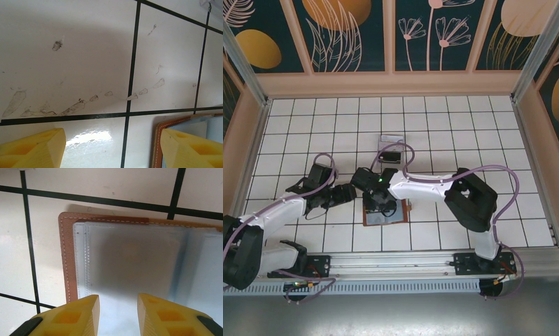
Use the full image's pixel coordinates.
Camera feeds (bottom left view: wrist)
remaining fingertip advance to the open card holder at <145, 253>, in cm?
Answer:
1.9 cm.
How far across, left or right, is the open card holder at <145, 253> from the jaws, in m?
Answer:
0.018 m to the right.
